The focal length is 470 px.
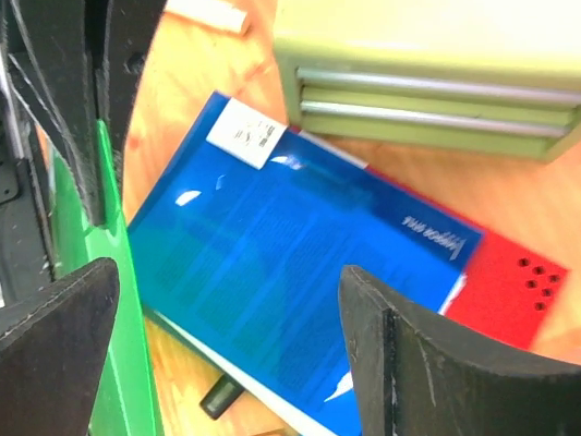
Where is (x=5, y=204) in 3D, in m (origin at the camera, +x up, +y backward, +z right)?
(0.017, -0.542, -0.350)

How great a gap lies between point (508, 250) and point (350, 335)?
390 millimetres

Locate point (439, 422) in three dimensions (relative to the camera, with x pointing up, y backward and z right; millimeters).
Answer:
(-31, -73, 22)

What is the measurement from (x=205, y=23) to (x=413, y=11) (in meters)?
0.307

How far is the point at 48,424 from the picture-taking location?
0.094m

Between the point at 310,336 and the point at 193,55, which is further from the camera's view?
the point at 193,55

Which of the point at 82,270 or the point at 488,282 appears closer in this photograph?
the point at 82,270

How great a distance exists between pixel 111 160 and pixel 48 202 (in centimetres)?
44.1

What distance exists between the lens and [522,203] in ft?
1.655

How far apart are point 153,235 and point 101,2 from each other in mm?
368

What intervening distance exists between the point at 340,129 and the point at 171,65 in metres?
0.233

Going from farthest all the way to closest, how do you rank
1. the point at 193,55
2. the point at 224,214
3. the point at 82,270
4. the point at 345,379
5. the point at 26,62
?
the point at 193,55 > the point at 224,214 > the point at 345,379 > the point at 26,62 > the point at 82,270

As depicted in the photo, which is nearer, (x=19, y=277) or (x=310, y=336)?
(x=310, y=336)

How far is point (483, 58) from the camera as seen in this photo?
0.354 meters

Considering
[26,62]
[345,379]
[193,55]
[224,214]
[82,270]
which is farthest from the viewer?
[193,55]

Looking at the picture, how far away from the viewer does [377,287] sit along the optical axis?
0.383ft

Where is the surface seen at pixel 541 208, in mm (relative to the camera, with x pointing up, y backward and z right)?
(10, -502, 255)

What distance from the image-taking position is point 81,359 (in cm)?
11.2

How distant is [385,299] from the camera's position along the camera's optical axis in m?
0.108

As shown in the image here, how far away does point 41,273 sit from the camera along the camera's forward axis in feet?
1.712

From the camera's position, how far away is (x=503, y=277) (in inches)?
18.43

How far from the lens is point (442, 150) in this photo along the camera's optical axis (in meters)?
0.524

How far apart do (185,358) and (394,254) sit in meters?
0.241
